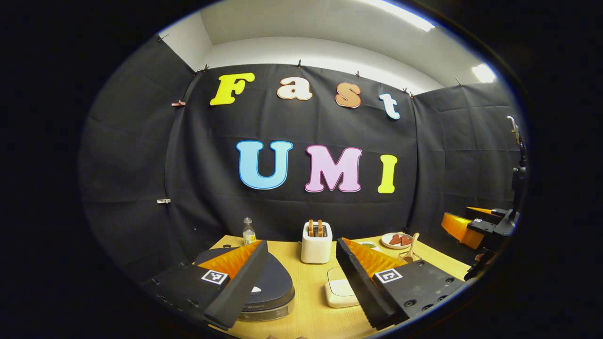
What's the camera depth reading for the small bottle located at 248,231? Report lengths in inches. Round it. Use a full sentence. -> From the lens, the small bottle located at 248,231 is about 26 in away.
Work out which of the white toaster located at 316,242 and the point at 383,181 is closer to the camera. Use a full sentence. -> Measured from the camera, the closer of the white toaster located at 316,242 and the point at 383,181 is the white toaster located at 316,242.
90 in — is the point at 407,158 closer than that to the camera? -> yes
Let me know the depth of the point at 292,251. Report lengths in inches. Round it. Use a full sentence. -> From the lens, the point at 292,251 is about 26 in away.
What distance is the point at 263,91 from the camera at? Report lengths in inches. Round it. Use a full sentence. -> The camera sees the point at 263,91 at a depth of 34 in.
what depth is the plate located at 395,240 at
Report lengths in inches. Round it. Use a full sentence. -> From the lens, the plate located at 395,240 is about 26 in away.
